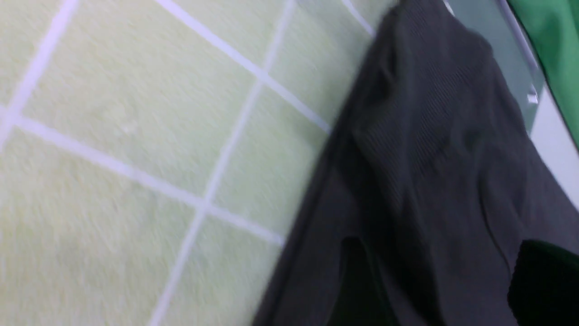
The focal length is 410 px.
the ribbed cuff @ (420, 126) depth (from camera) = 16.0 cm.
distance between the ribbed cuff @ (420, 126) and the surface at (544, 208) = 15.0 cm.
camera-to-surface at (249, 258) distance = 11.7 cm.
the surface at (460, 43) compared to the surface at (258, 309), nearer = The surface at (258, 309).
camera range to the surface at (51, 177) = 8.3 cm.
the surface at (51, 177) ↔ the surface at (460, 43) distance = 15.7 cm.
